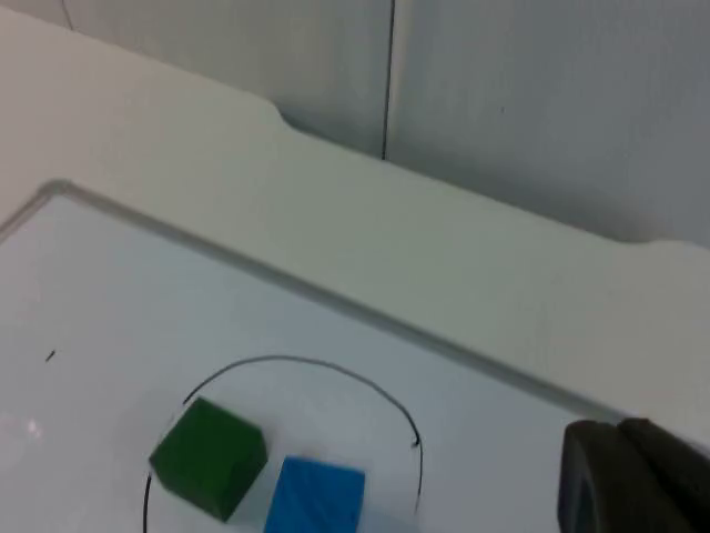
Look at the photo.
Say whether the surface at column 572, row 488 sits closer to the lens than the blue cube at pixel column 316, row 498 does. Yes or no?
yes
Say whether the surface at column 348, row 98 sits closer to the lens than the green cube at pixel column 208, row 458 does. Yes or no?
no
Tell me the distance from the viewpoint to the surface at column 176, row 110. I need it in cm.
69.0 centimetres
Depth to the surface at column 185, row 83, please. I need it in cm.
71.8 centimetres
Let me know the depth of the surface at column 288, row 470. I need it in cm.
39.9 centimetres
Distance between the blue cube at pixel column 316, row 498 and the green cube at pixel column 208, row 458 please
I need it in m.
0.071 metres
